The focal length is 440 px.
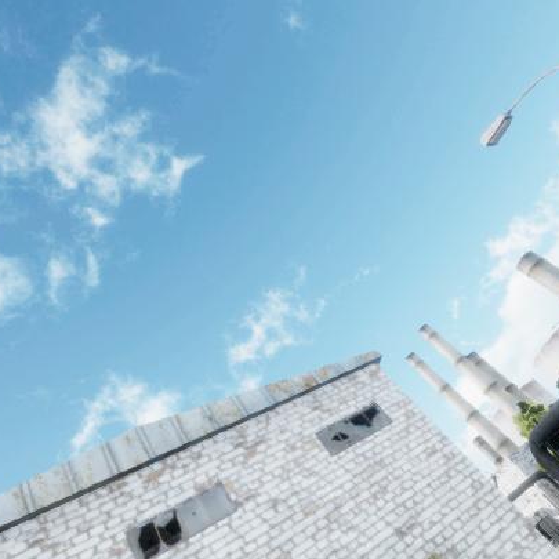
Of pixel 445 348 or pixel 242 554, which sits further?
pixel 445 348

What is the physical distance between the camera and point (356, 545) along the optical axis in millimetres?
11902

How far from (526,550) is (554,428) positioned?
4506 millimetres

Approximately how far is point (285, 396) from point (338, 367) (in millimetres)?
2679

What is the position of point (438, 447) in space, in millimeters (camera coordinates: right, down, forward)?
(5675, 6064, 14855)

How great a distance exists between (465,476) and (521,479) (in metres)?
33.4

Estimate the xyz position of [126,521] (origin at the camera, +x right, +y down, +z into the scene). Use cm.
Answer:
(-418, 669, 1191)

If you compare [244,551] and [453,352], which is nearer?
[244,551]

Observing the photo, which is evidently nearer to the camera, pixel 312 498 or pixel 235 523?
pixel 235 523

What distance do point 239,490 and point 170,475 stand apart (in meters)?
2.13

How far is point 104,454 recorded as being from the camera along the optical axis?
13.1m

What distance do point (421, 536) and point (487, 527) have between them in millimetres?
2288

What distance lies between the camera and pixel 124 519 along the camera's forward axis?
11.9 meters

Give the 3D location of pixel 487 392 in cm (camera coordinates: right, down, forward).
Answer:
(3172, 1744, 6345)

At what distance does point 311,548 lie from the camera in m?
11.7

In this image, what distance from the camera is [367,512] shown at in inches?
501

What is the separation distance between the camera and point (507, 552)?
1212 cm

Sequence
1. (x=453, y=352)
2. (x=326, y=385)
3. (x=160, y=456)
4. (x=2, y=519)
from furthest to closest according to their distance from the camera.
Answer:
(x=453, y=352), (x=326, y=385), (x=160, y=456), (x=2, y=519)

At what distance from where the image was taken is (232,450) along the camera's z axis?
45.8 feet

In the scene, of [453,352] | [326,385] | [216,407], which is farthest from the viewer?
[453,352]

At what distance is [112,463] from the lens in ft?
42.4

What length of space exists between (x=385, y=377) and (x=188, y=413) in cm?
782

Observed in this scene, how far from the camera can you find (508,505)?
13335 mm
